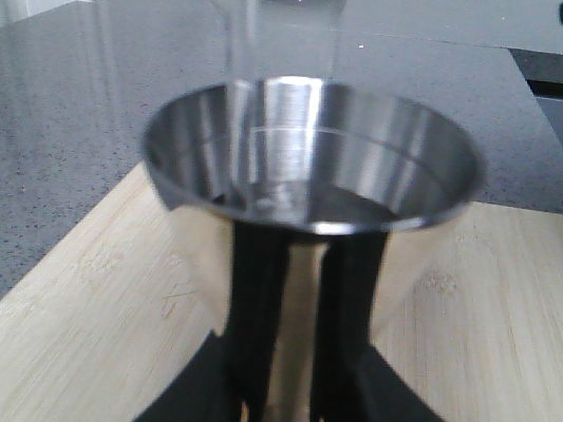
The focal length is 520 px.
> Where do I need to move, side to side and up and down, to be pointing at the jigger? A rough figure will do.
Right by 0 centimeters and up by 4 centimeters
